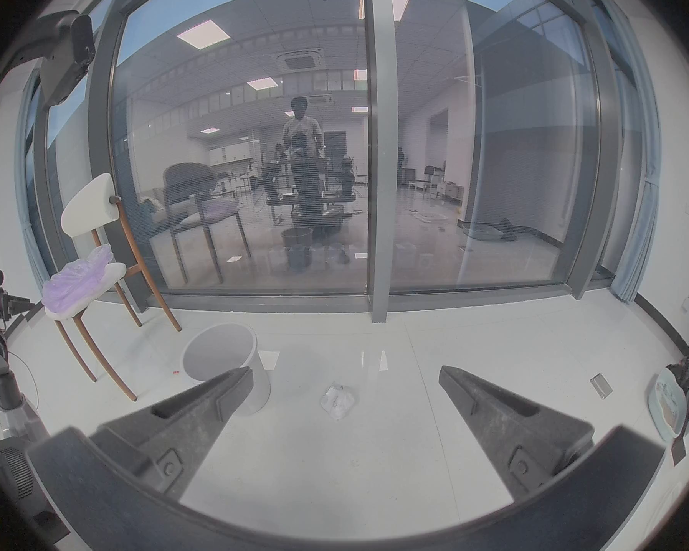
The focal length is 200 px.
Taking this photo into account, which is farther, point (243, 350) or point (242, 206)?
point (242, 206)

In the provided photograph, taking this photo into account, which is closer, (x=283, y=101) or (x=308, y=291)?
(x=283, y=101)

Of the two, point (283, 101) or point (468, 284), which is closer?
point (283, 101)

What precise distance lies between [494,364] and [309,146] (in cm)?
108.8

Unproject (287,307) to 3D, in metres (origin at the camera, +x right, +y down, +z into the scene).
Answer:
(-0.282, 0.159, 0.957)

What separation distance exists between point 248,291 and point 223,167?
630mm

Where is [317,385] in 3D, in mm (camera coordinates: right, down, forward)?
(-91, 366, 611)

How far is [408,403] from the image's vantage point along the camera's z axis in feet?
1.696

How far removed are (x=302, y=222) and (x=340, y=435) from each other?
2.675 feet

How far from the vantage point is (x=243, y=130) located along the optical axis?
2.154 ft

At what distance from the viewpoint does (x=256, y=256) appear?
0.963 metres

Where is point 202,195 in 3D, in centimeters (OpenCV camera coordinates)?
(-69.8, -39.0, 80.5)

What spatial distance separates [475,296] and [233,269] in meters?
1.292

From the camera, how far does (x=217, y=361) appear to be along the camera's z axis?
0.555 m

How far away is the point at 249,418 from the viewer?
1.630 feet

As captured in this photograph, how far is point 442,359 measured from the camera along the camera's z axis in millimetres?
630

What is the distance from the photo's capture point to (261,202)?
82.4 centimetres

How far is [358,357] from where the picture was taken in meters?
0.706

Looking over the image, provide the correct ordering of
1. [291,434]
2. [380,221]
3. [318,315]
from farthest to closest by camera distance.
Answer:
[318,315]
[380,221]
[291,434]

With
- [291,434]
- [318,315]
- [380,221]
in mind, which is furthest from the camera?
[318,315]

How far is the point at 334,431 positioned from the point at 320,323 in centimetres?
46.2

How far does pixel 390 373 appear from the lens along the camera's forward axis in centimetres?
61.7

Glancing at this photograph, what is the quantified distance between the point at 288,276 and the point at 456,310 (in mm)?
848
